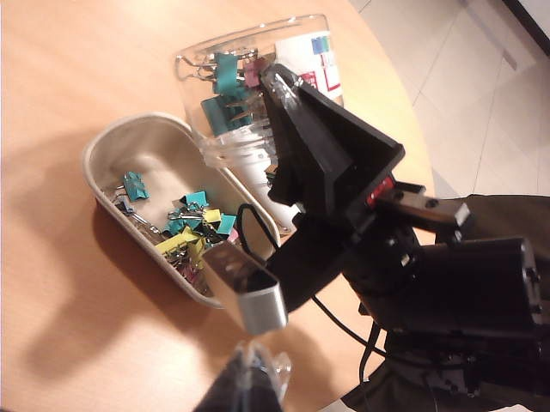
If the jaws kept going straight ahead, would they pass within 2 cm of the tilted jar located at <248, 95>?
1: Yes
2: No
2
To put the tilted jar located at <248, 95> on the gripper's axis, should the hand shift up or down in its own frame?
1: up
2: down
1
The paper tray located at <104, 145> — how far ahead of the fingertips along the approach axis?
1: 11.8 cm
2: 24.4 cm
2
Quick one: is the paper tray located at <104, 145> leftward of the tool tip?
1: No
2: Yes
2
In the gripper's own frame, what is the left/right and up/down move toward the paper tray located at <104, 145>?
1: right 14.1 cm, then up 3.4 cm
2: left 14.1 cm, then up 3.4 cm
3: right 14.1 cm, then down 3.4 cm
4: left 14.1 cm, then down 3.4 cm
4
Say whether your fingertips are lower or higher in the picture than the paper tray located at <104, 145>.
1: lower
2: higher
1
